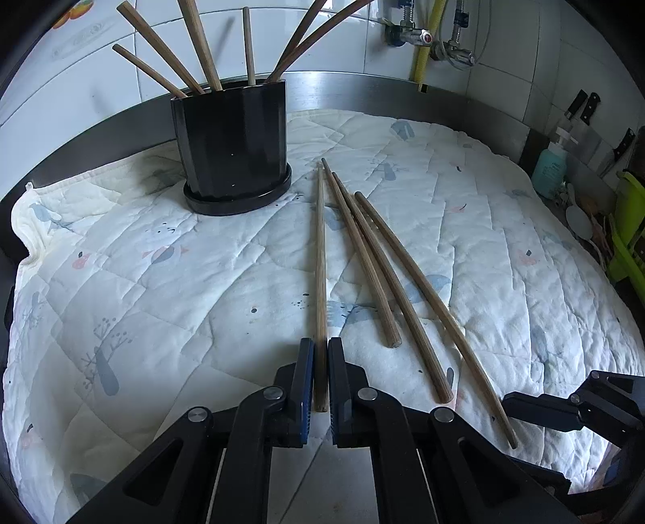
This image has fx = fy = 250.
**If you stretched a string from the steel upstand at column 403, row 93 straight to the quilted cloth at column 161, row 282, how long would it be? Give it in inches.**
Best guess: 17.7 inches.

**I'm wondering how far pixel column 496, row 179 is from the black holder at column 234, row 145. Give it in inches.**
Somewhere around 14.9 inches.

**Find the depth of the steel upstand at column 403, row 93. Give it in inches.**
The depth is 12.8 inches.

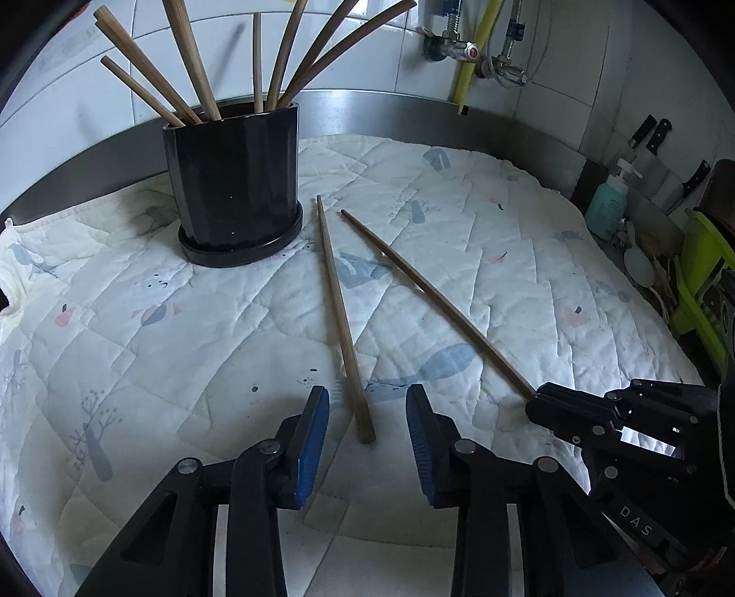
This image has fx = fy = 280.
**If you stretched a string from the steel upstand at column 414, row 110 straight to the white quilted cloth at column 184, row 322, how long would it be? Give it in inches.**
Best guess: 14.8 inches.

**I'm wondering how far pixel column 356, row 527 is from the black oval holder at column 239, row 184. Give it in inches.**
Somewhere around 8.0 inches.

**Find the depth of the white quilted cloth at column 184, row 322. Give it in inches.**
The depth is 6.1 inches.

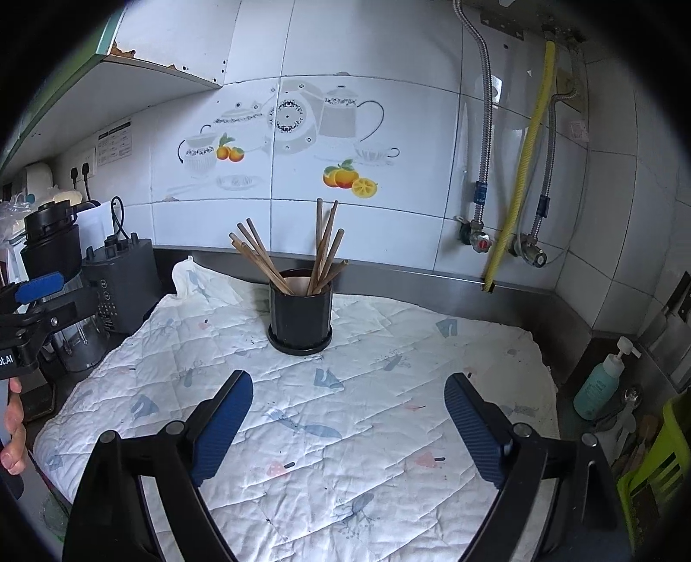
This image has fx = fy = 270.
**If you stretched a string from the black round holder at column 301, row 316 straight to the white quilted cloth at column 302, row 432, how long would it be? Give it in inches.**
Best guess: 6.8 inches.

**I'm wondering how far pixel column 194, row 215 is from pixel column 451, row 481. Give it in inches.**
Somewhere around 25.9 inches.

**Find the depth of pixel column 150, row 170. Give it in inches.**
The depth is 17.4 inches.

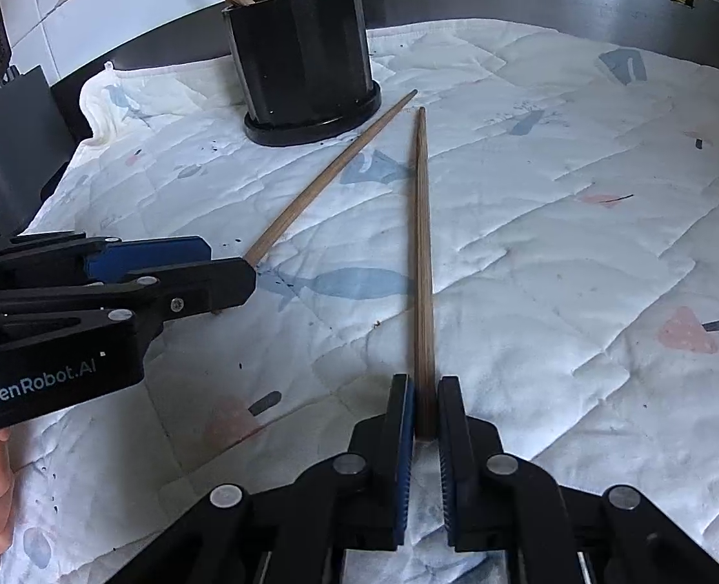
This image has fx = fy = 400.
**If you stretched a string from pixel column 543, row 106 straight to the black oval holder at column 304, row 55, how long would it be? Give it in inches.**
Best guess: 7.1 inches.

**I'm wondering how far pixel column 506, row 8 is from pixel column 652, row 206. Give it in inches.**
Somewhere around 9.5 inches.

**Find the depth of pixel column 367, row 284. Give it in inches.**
The depth is 6.6 inches.

